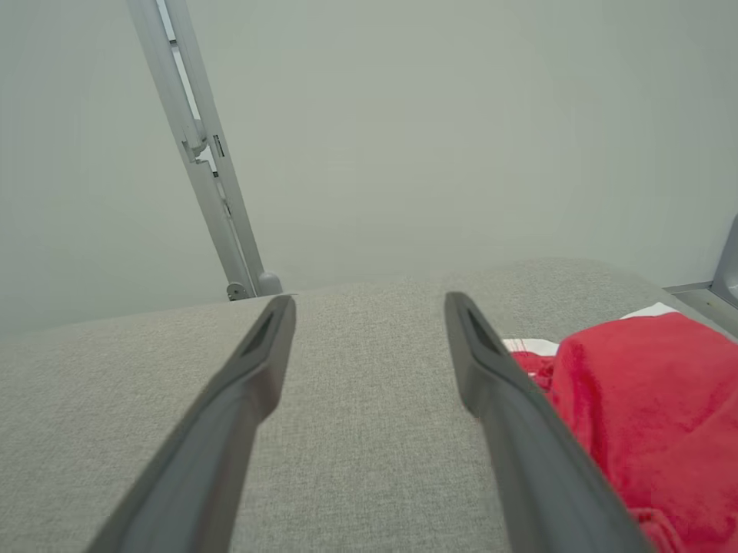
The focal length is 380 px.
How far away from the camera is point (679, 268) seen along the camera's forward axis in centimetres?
79.0

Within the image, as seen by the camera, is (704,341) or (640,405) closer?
(640,405)

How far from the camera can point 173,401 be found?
0.884 feet

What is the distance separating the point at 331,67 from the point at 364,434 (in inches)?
21.33

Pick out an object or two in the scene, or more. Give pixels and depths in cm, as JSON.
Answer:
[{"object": "slanted post", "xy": [202, 147], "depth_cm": 61.1}]

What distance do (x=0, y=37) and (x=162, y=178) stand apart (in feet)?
0.954

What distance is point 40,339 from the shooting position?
15.31 inches

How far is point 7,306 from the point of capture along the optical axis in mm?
703

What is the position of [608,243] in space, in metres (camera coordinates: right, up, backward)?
(0.468, 0.064, -0.752)

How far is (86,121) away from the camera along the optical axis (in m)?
0.567

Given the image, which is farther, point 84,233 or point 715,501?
point 84,233

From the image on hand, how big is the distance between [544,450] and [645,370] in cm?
16.8

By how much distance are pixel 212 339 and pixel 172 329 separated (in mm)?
58

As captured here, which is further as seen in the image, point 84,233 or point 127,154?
point 84,233

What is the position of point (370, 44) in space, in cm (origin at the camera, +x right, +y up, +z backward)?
(0.3, 34.9, -56.3)

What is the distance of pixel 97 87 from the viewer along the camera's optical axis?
0.547 metres

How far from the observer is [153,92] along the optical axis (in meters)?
0.559

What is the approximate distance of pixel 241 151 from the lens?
2.041 ft
